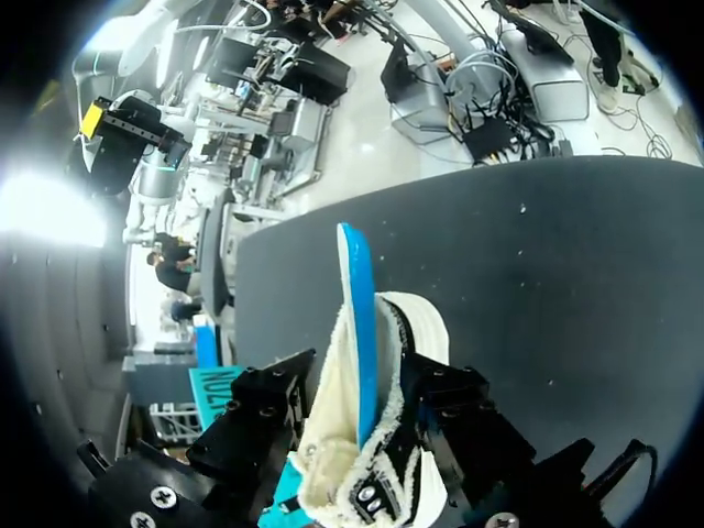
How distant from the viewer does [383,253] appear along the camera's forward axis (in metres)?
0.208

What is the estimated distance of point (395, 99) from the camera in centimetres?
73.4

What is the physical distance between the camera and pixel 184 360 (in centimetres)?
127.3

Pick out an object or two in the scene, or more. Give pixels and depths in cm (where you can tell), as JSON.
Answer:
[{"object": "shoe", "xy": [381, 441]}, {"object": "blue strip", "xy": [358, 318], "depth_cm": 10.0}]

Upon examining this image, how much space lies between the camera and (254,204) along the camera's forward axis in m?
2.744

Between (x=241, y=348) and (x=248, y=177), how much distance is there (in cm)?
278.1

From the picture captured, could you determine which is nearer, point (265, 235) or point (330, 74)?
point (265, 235)

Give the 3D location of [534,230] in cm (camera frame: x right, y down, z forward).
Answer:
(11.1, -2.6, 11.5)

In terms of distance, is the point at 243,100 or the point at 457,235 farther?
the point at 243,100

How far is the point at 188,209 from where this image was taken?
2.994 metres

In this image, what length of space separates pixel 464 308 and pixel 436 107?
81.3cm

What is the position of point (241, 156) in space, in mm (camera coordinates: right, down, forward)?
(-1807, -1761, 2923)

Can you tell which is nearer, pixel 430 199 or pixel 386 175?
pixel 430 199

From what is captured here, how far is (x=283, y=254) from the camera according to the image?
366 mm

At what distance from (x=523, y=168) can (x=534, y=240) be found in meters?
0.051

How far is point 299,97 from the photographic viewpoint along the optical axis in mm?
1532

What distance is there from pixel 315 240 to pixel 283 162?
2.048 metres

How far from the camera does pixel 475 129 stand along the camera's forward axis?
693 mm
